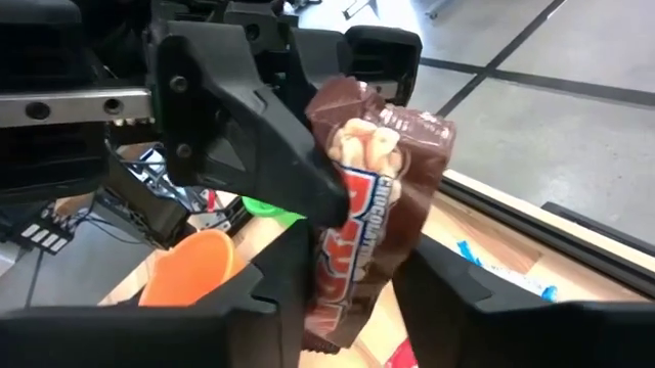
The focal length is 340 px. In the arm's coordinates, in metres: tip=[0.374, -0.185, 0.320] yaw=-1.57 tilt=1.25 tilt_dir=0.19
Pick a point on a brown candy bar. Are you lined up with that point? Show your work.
Brown candy bar: pixel (387, 142)
Going straight down, the gripper lands at: (358, 239)
Offset right in the picture ≈ 0.024 m
Offset up in the picture ≈ -0.007 m, ignoring height (the point only appears above the landing spot because of the viewpoint)
Picture right, in the arm's axes = (cos(yaw), sin(yaw)) = (cos(-1.57), sin(-1.57)) = (0.001, -1.000)
Picture up, in the arm's axes = (-sin(yaw), cos(yaw)) = (1.000, 0.001)
Move = offset right * picture right + offset up * picture up = 0.024 * (0.001, -1.000) + (-0.007) * (1.000, 0.001) = (-0.007, -0.024) m
New position = tip + move = (0.374, -0.185) + (-0.007, -0.024) = (0.367, -0.209) m
Length of the move = sqrt((-0.007)^2 + (-0.024)^2) = 0.025 m
Lined up (within 0.02 m)? 0.025 >= 0.02, so no
